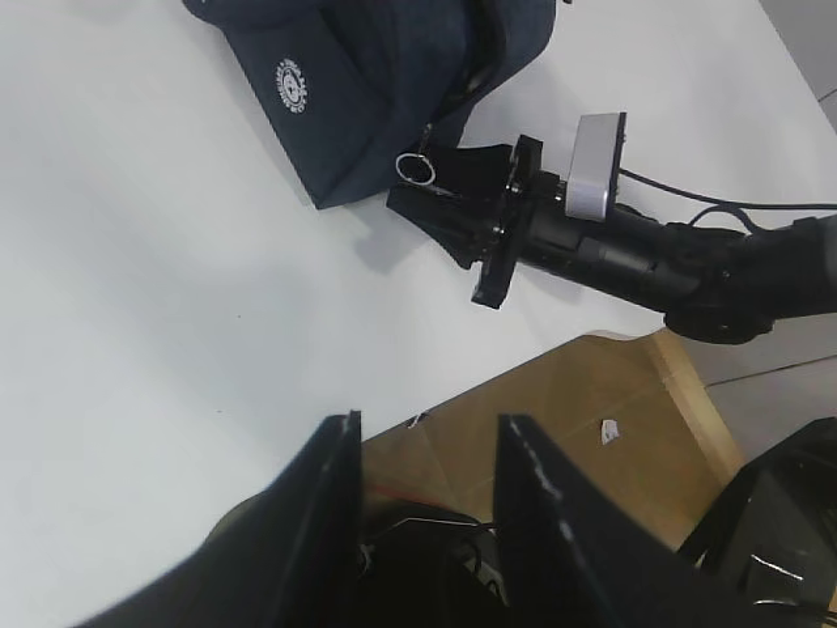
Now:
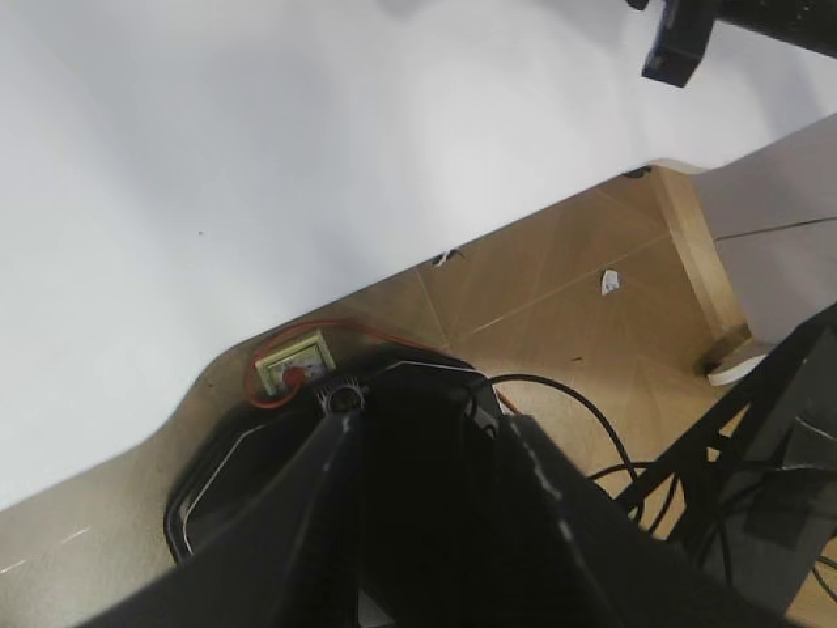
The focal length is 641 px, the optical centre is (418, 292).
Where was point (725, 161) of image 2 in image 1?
[650, 329]
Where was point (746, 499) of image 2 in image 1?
out of view
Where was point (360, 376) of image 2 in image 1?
[367, 534]
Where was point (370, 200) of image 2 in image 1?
[353, 377]
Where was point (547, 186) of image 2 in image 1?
[498, 358]
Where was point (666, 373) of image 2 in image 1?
[677, 522]
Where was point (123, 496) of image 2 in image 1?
out of view
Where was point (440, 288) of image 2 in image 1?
[443, 443]
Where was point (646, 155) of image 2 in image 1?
[581, 328]
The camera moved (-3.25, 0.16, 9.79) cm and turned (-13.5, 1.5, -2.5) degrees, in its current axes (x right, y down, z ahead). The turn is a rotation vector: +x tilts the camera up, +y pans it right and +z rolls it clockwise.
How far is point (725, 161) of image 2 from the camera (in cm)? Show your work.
Same point in image 1: (650, 329)
Lens distortion: small
Corrected for the turn = (650, 329) rotated by (13.5, -1.5, 2.5) degrees = (635, 187)
Shift in x = 635 − 725 = -90 px
Pixels from centre = 635 − 418 = 217 px
Depth = (focal length × move right − pixels from centre × move ahead) ÷ shift = (641 × (-3.25) − 217 × 9.79) ÷ (-90) = (-2083.25 − 2124.43) ÷ (-90) = -4207.68 ÷ (-90) = 46.8 cm
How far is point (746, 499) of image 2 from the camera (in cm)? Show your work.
Same point in image 1: out of view, so can't triangulate
Depth ≈ 52.9 cm
